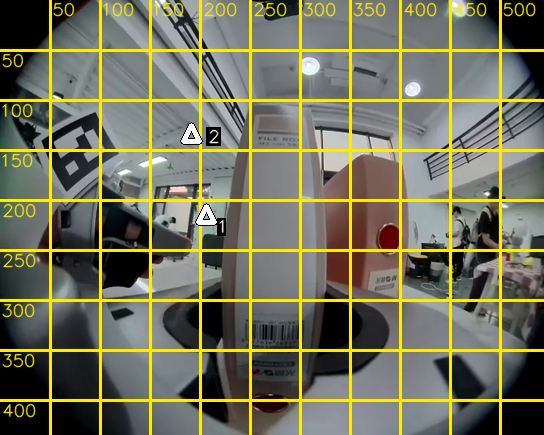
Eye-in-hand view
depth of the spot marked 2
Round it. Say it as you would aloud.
One hundred seventy-six centimetres
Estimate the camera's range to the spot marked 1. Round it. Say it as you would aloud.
Three hundred seventeen centimetres
